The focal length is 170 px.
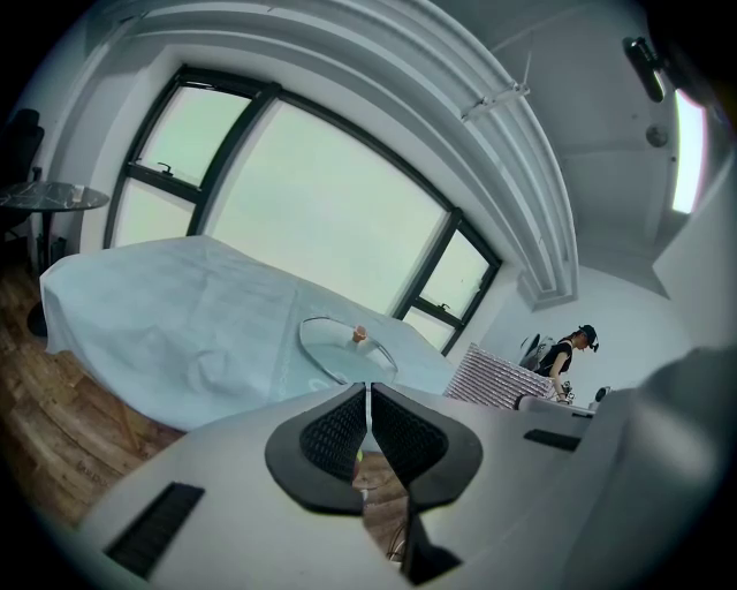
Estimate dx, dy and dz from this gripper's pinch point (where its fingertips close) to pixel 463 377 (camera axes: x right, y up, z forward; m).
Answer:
(0.114, -0.050, 0.086)

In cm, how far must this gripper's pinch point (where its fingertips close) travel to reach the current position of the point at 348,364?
32.5

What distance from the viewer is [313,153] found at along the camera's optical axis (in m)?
0.976

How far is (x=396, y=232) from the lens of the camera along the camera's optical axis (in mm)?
1346

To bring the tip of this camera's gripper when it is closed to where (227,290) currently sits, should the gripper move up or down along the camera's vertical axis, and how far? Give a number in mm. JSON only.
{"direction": "up", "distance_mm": 69}

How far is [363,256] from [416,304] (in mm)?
642

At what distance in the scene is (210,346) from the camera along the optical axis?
22.7 cm

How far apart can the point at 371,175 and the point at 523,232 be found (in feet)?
5.103

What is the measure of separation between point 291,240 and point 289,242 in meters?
0.023

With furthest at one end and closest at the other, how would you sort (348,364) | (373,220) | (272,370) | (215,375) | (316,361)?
(373,220)
(348,364)
(316,361)
(272,370)
(215,375)

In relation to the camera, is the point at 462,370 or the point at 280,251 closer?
the point at 462,370

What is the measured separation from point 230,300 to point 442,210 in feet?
5.366

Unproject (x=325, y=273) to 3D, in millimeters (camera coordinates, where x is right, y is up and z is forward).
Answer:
(-325, 175, 1288)

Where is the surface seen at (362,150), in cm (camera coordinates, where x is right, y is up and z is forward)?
(-4.5, 107.5, 105.5)

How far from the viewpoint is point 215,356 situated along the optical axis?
21.8 centimetres

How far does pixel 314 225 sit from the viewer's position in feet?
3.776

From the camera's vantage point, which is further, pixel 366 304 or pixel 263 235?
pixel 366 304

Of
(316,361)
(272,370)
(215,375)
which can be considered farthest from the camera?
(316,361)

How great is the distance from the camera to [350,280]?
136.7 cm

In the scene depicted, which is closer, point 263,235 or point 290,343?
point 290,343

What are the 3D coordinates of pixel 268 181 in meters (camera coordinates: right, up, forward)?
(-0.671, 0.780, 0.955)

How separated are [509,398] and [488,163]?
1467mm

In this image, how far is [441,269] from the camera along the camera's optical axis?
5.067ft

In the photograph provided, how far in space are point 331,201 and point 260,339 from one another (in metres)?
1.112

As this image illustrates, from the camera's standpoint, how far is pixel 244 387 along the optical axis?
20.5 centimetres

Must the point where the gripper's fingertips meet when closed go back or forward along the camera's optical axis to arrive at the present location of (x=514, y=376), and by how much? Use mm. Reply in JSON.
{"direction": "forward", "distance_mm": 51}

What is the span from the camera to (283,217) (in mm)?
1069
